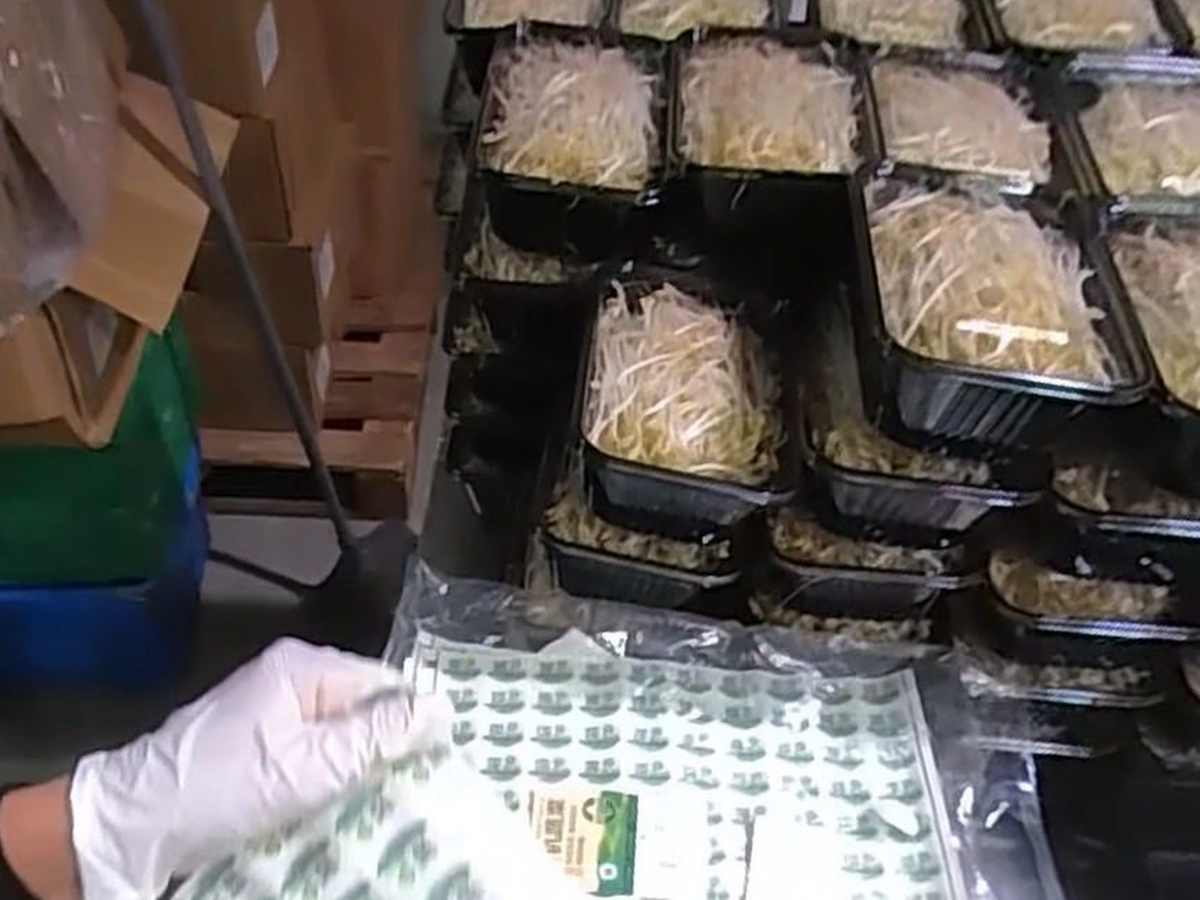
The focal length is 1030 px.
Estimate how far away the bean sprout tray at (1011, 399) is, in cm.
52.5
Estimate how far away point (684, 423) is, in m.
0.564
